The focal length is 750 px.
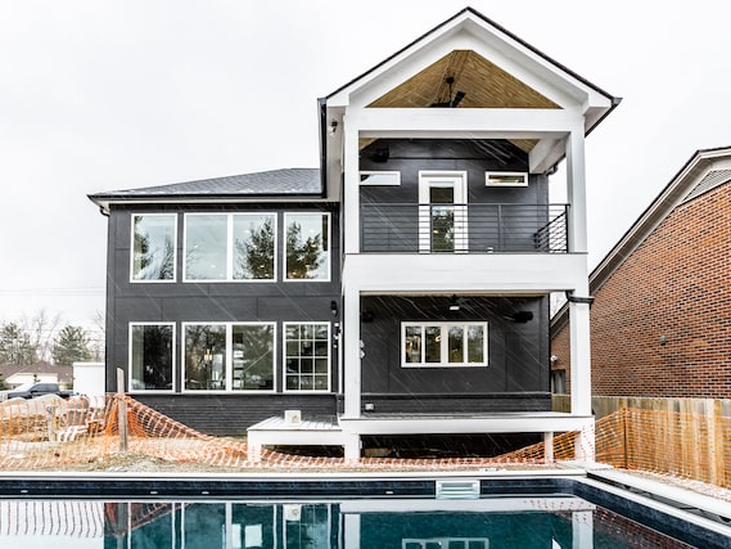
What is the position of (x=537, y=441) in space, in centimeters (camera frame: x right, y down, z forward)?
(302, 293, 1318)

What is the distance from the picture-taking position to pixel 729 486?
8.13 m

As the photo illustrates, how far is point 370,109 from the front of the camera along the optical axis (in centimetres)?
1151

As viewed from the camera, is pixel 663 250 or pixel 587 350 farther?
pixel 663 250

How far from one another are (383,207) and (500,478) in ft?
19.0

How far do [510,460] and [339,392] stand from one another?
4.47m

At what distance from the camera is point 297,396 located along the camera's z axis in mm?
15343

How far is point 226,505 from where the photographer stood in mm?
9170

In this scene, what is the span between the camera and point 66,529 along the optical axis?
322 inches

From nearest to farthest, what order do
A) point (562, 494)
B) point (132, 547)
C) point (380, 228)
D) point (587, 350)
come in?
point (132, 547)
point (562, 494)
point (587, 350)
point (380, 228)

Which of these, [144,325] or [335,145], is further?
[144,325]

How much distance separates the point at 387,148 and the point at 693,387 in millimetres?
6604

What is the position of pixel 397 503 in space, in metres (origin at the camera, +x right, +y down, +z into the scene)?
(0.39, 2.79, 9.17)

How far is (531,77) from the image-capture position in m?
11.8

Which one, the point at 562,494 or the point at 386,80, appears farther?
the point at 386,80

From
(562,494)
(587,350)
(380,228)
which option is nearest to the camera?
(562,494)

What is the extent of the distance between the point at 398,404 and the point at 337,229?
14.0 ft

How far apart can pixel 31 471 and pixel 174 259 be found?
654 cm

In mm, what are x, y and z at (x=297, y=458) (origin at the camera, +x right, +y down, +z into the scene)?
(-1060, 2859, 11681)

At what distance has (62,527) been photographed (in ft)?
27.0

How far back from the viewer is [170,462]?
10.8 m

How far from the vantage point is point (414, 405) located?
13.4 meters

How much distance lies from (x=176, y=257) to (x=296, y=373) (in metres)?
3.49
